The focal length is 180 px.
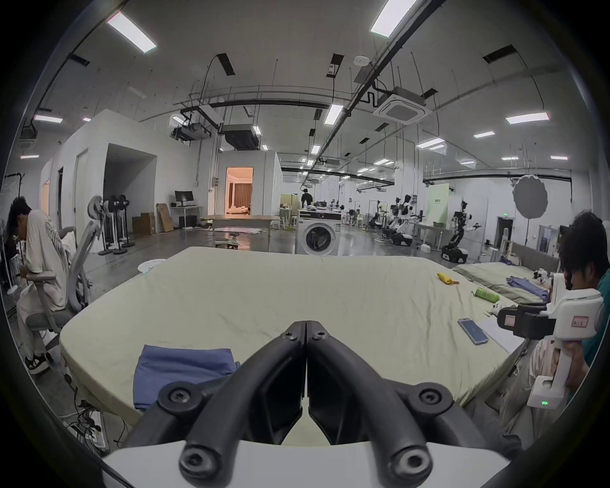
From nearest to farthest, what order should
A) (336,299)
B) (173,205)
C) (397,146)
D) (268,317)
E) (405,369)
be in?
(405,369), (268,317), (336,299), (173,205), (397,146)

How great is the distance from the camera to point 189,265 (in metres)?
0.85

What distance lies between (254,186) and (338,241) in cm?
551.3

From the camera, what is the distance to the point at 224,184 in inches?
261.85

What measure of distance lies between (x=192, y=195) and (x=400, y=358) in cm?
692.8

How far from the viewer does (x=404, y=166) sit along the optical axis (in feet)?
21.29

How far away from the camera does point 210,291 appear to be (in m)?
0.64

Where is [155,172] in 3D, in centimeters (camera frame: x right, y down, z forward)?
(-440.2, -213.3, 379.7)

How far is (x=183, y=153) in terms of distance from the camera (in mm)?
4995

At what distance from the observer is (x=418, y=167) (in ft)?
21.05

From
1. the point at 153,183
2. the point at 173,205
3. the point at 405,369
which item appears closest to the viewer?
the point at 405,369

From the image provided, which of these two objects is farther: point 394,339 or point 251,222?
point 251,222

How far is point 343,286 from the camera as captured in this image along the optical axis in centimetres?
80.7

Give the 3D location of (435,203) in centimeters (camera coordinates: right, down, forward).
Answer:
(430.2, -136.1, 486.4)

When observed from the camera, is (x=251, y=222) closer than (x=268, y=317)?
No

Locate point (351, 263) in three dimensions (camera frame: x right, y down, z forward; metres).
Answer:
(0.306, 0.123, 1.157)

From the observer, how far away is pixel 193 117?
4.31 meters

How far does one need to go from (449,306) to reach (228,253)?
129.1 cm

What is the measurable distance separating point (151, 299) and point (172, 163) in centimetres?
625.9

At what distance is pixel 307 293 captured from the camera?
0.73m

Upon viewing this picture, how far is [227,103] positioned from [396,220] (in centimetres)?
621.3

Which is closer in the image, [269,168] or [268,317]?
[268,317]

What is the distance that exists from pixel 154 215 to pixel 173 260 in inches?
194.00
